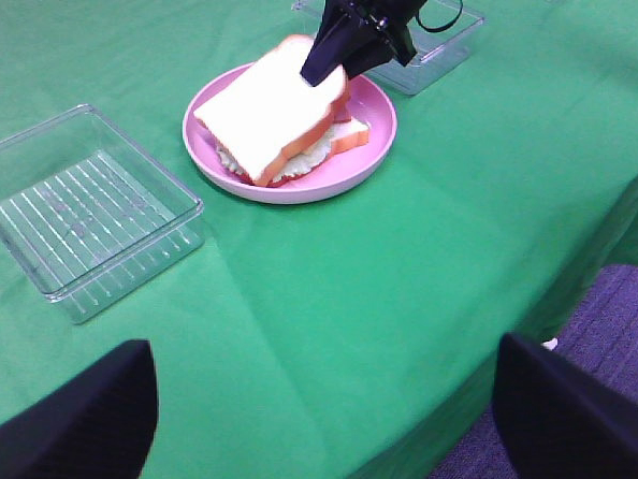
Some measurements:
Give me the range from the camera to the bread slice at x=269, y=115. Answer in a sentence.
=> By my estimate, the bread slice at x=269, y=115 is 48.4cm from the camera.
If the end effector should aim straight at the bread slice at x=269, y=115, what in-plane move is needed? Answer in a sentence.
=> You point straight at the bread slice at x=269, y=115 after moving 4.4cm to the left and 0.2cm up.
